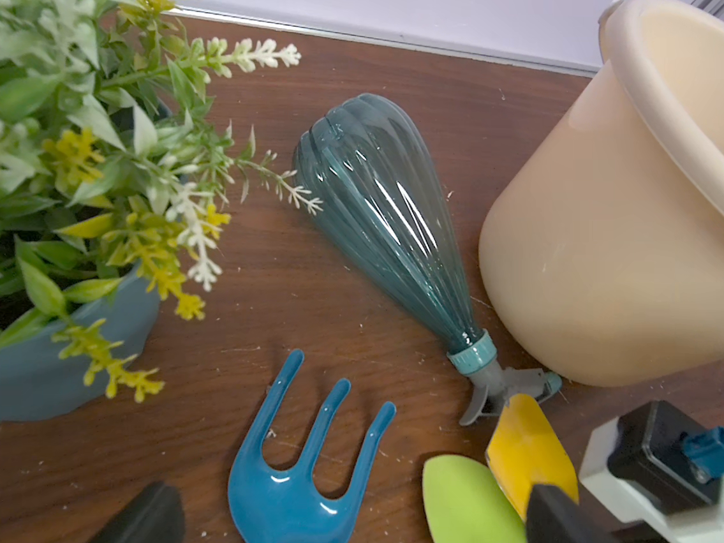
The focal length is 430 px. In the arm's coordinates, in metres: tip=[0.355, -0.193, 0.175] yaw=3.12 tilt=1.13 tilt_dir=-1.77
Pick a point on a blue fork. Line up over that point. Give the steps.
Blue fork: at (295, 528)
Going straight down, the gripper lands at: (241, 537)
Offset right in the image ~ 0.026 m
Offset up in the image ~ 0.005 m
Image right, in the arm's axes = (cos(yaw), sin(yaw)) = (cos(3.12), sin(3.12)) = (-1.000, 0.022)
Image up, in the arm's axes = (-sin(yaw), cos(yaw)) = (-0.022, -1.000)
Move = offset right * image right + offset up * image up = 0.026 * (-1.000, 0.022) + 0.005 * (-0.022, -1.000) = (-0.026, -0.004) m
Goal = tip + move = (0.355, -0.193) + (-0.026, -0.004) = (0.329, -0.197) m
Distance to move = sqrt((-0.026)**2 + (-0.004)**2) = 0.026 m
Lined up before moving (within 0.02 m)? 0.026 >= 0.02, so no
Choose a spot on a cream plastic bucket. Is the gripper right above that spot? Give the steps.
Cream plastic bucket: at (703, 224)
Going straight down, the gripper lands at: (241, 537)
Offset right in the image ~ 0.165 m
Offset up in the image ~ 0.104 m
Image right, in the arm's axes = (cos(yaw), sin(yaw)) = (cos(3.12), sin(3.12)) = (-1.000, 0.022)
Image up, in the arm's axes = (-sin(yaw), cos(yaw)) = (-0.022, -1.000)
Move = offset right * image right + offset up * image up = 0.165 * (-1.000, 0.022) + 0.104 * (-0.022, -1.000) = (-0.167, -0.100) m
Goal = tip + move = (0.355, -0.193) + (-0.167, -0.100) = (0.188, -0.293) m
Distance to move = sqrt((-0.167)**2 + (-0.100)**2) = 0.195 m
Lined up (within 0.02 m)? 0.195 >= 0.02, so no
